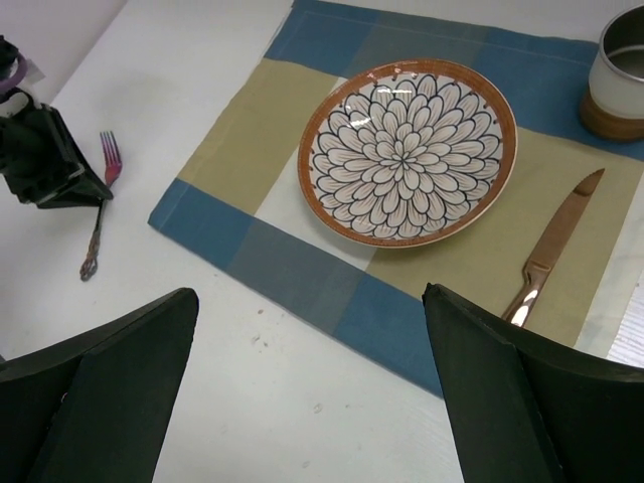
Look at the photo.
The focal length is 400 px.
Operator: Would moving the gripper 7 inches in its pointing direction leave it still before the plate at (408, 150)? Answer yes or no.
Robot: yes
Operator: Would the knife at (541, 261) remain out ahead of the end effector after it moves 2 inches forward? Answer yes or no.
Robot: yes
Operator: sideways move needed to align with the placemat at (233, 206)? Roughly is fine. Don't use digits.
Robot: four inches to the left
Operator: The placemat at (233, 206): still ahead of the fingertips after they advance 5 inches in the direction they face? Answer yes or no.
Robot: yes
Operator: I need to line up with the knife at (541, 261). How far sideways? Roughly is fine. Don't use digits.
Robot: seven inches to the right
Operator: Q: lateral offset of the plate at (408, 150) from the end effector's fingertips. Roughly is fine. Don't use digits.
Robot: four inches to the right
